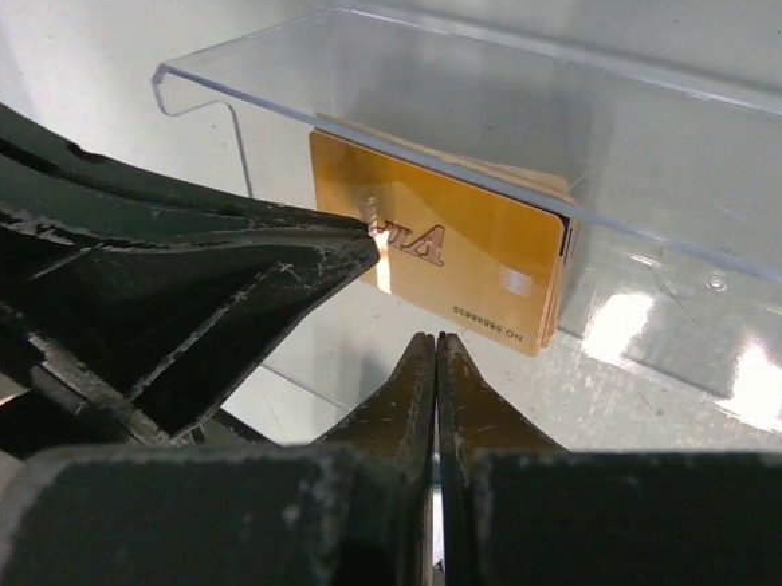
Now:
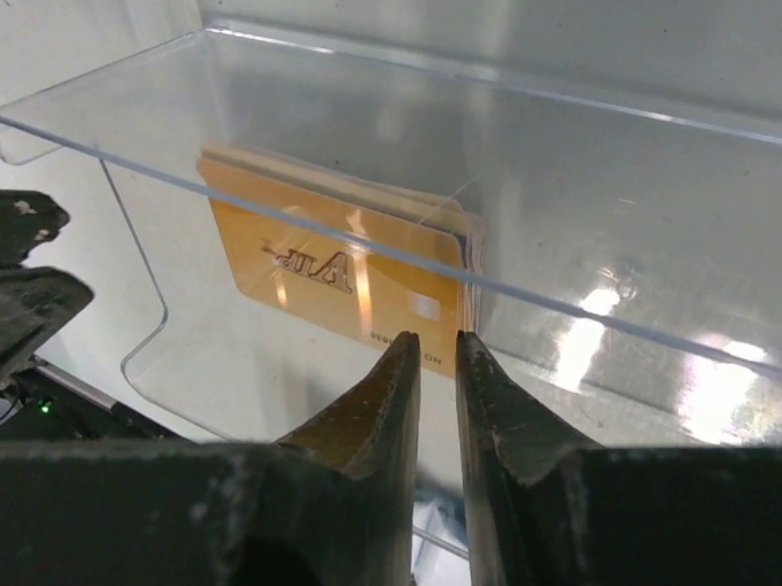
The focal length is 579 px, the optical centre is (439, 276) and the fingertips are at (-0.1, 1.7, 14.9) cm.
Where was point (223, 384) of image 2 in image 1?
[277, 355]
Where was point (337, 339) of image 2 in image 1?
[410, 314]
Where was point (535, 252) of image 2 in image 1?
[622, 239]
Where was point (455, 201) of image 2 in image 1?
[562, 181]
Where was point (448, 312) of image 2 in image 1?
[539, 289]
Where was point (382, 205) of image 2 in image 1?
[488, 183]
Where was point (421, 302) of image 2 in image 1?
[513, 278]
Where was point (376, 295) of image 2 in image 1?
[467, 269]
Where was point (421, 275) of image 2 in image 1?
[518, 251]
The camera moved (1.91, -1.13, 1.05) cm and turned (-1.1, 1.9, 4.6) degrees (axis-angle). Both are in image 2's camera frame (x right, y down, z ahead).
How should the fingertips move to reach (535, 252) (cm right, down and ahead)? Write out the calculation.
Same point in image 1: (622, 239)
Lens distortion: small
Corrected for the turn = (622, 239) rotated by (1.1, -1.9, -4.6) degrees = (597, 215)
Shift in x = 597 - 535 = 62 px
Pixels from centre = 597 - 439 = 158 px
Depth = (focal length × move right - pixels from centre × move ahead) / shift = (579 × 1.91 - 158 × 1.05) / 62 = (1105.89 - 165.9) / 62 = 939.99 / 62 = 15.2 cm
Right of the camera = (x - centre x) × depth / focal length = (535 - 439) × 15.2 / 579 = 2.5 cm
Down from the camera = (y - centre y) × depth / focal length = (252 - 276) × 15.2 / 579 = -0.6 cm
From the fingertips = (right, down, depth) - fingertips = (2.5, -0.6, 15.2) - (-0.1, 1.7, 14.9) = (2.6, -2.3, 0.3) cm
Between the fingers? no
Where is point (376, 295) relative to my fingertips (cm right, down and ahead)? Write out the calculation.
Same point in image 1: (467, 269)
Lens distortion: small
Corrected for the turn = (467, 269) rotated by (1.1, -1.9, -4.6) degrees = (447, 256)
Shift in x = 447 - 376 = 71 px
Pixels from centre = 447 - 439 = 8 px
Depth = (focal length × move right - pixels from centre × move ahead) / shift = (579 × 1.91 - 8 × 1.05) / 71 = (1105.89 - 8.4) / 71 = 1097.49 / 71 = 15.5 cm
Right of the camera = (x - centre x) × depth / focal length = (376 - 439) × 15.5 / 579 = -1.7 cm
Down from the camera = (y - centre y) × depth / focal length = (295 - 276) × 15.5 / 579 = 0.5 cm
From the fingertips = (right, down, depth) - fingertips = (-1.7, 0.5, 15.5) - (-0.1, 1.7, 14.9) = (-1.6, -1.2, 0.6) cm
Between the fingers? maybe
